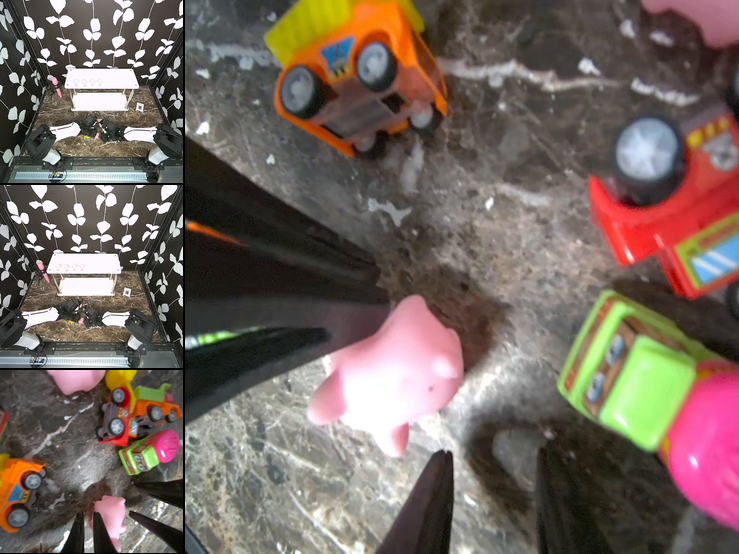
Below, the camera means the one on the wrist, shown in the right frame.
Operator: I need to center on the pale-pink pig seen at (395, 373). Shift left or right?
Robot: left
